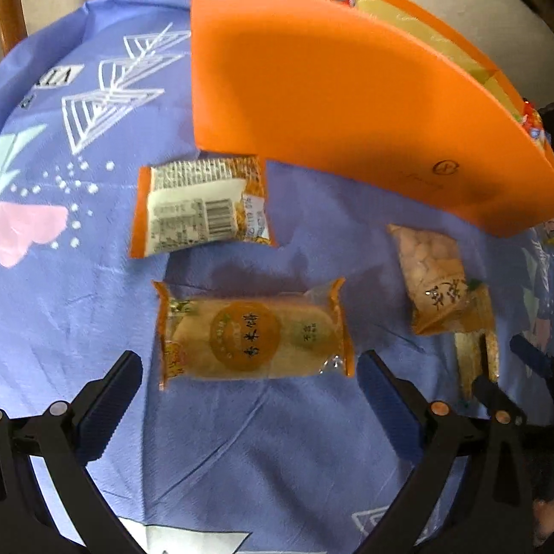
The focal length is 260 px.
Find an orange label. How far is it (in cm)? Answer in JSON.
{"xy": [244, 331], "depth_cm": 11.8}
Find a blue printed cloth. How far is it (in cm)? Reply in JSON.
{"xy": [294, 464], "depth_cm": 12.9}
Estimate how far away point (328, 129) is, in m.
0.123
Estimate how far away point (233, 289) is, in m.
0.145
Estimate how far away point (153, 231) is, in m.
0.129
